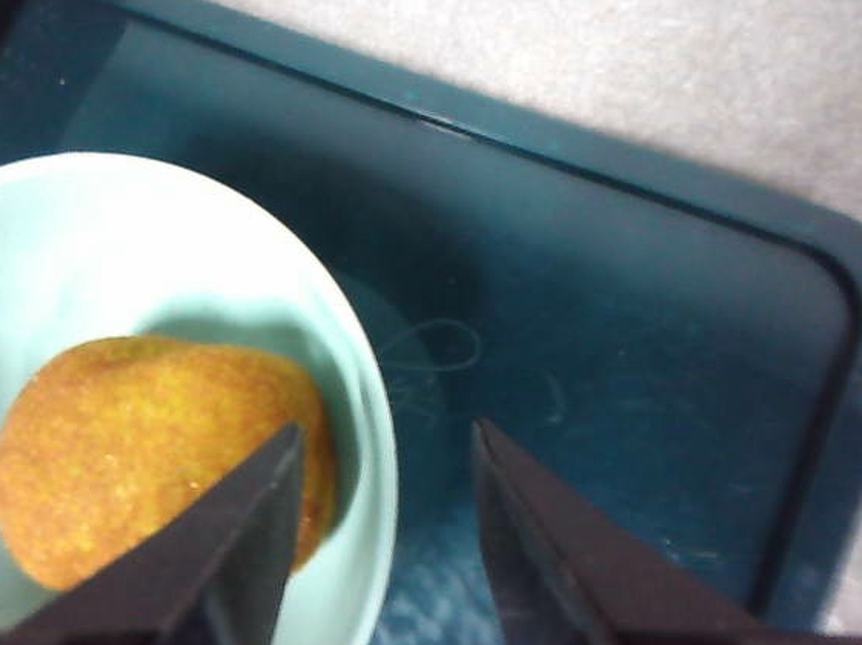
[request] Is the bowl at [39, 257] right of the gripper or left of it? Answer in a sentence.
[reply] Relative to the gripper, the bowl at [39, 257] is on the left.
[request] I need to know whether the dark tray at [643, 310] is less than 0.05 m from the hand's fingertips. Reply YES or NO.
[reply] NO.
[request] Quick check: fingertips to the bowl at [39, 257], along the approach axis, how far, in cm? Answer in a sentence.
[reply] The forward distance from the fingertips along the approach axis to the bowl at [39, 257] is 4.7 cm.
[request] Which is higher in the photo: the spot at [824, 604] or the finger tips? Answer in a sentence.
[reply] The finger tips are higher in the photo.
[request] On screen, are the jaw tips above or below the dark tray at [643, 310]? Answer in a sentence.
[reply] In the photo, the jaw tips are below the dark tray at [643, 310].
